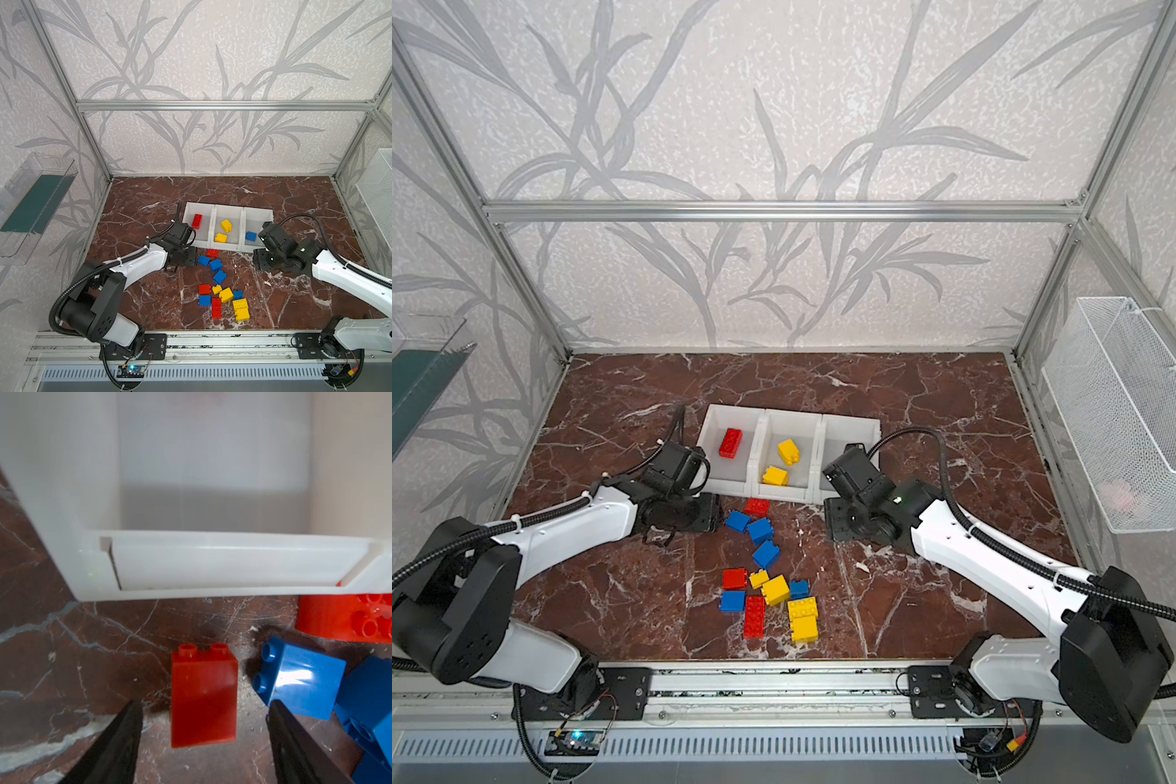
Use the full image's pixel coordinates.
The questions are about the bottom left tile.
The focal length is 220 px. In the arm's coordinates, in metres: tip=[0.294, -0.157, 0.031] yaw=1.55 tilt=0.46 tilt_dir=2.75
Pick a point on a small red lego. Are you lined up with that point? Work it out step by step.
Small red lego: at (204, 684)
Where the gripper would land: (199, 701)
Error right in the image ≈ 0.002 m
Error up in the image ≈ 0.007 m
Image right, in the arm's axes = (cos(yaw), sin(yaw)) = (cos(1.55), sin(1.55)) = (0.021, 1.000)
Image up, in the arm's axes = (-sin(yaw), cos(yaw)) = (-1.000, 0.021)
Move = error right × image right + error up × image up = 0.002 × (0.021, 1.000) + 0.007 × (-1.000, 0.021) = (-0.007, 0.002) m
Goal = tip + move = (0.294, -0.157) + (-0.007, 0.002) = (0.287, -0.155) m
Distance to move = √((-0.007)² + 0.002²) = 0.007 m
Lined up (within 0.02 m)? 0.007 < 0.02, so yes
